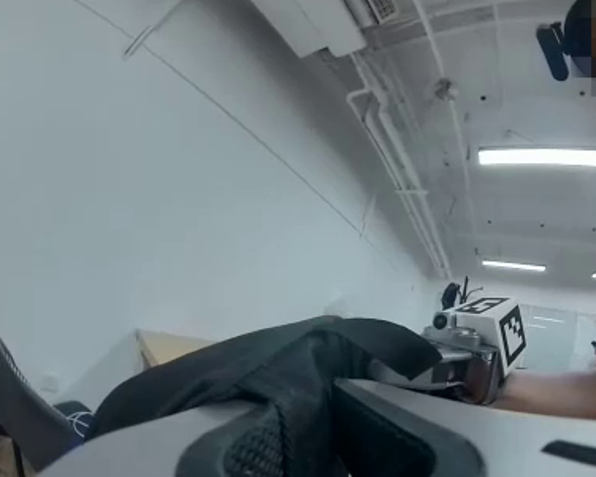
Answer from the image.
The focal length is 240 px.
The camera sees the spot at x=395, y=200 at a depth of 130.5 in.
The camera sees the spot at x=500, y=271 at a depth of 160.5 in.
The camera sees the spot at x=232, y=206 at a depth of 59.9 in.
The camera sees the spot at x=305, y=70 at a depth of 75.6 in.
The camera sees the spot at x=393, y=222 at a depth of 130.0 in.
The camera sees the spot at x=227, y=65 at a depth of 55.9 in.
